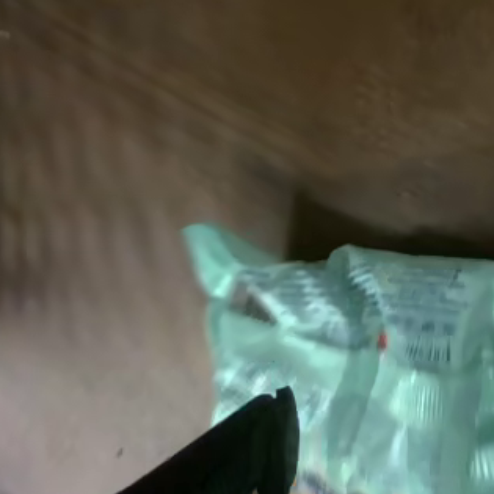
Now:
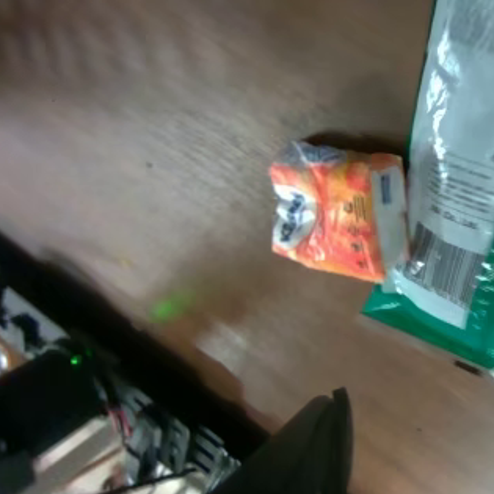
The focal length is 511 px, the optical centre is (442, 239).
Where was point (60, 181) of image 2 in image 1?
[23, 441]
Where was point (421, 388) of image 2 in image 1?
out of view
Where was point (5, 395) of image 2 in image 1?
out of view
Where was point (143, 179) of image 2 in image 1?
[109, 465]
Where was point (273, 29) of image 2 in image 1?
hidden
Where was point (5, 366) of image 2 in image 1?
out of view
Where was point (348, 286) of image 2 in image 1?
out of view
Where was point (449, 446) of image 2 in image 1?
out of view
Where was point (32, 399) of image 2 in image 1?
out of view
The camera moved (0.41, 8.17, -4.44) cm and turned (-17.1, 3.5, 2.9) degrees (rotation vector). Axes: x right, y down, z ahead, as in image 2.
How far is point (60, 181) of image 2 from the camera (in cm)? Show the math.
Same point in image 1: (23, 441)
Lens distortion: too large to triangulate
Depth by eye: about 34.8 cm
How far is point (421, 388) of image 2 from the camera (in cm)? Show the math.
Same point in image 1: out of view, so can't triangulate
Depth by eye: about 28.8 cm
